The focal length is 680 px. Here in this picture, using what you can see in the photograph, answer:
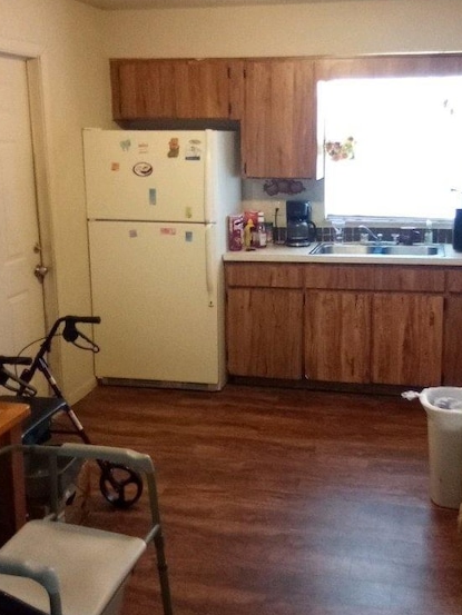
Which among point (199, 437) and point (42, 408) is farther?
point (199, 437)

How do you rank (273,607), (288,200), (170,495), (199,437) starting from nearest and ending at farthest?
(273,607)
(170,495)
(199,437)
(288,200)

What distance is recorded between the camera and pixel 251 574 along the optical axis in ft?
8.52

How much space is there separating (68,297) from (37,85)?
125cm

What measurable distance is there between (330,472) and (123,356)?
1703mm

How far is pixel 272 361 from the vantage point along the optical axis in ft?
14.4

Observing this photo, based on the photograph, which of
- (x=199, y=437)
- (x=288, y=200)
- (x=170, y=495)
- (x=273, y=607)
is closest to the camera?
(x=273, y=607)

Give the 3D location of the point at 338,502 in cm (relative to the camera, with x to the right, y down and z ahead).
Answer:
(49, 87, 307)

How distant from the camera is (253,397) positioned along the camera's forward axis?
4328 millimetres

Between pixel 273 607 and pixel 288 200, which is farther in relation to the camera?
pixel 288 200

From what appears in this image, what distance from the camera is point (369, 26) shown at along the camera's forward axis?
4.17 m

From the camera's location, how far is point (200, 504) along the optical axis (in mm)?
3080

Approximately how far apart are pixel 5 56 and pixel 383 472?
287 cm

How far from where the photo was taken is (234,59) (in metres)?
4.29

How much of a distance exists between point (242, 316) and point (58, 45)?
1961mm

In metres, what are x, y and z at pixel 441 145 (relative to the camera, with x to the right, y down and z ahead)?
(1.37, -1.06, 4.32)

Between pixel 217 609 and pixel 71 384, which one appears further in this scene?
pixel 71 384

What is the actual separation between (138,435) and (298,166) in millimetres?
1937

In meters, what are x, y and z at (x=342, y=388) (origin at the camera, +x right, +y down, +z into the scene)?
(0.72, 0.52, 4.39)

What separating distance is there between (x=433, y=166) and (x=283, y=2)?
1423 mm

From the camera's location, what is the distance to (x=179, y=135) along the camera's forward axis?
4.04 meters

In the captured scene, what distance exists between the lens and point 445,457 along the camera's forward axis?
9.47ft

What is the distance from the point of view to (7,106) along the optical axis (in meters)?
3.60
